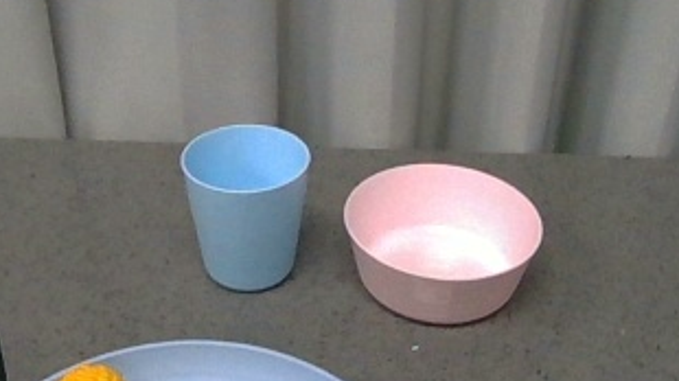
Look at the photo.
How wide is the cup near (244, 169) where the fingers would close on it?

66 millimetres

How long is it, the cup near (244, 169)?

Roughly 104 millimetres.

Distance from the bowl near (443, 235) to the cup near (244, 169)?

Straight line: 140 millimetres.

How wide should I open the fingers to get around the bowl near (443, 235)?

I'd estimate 113 millimetres.

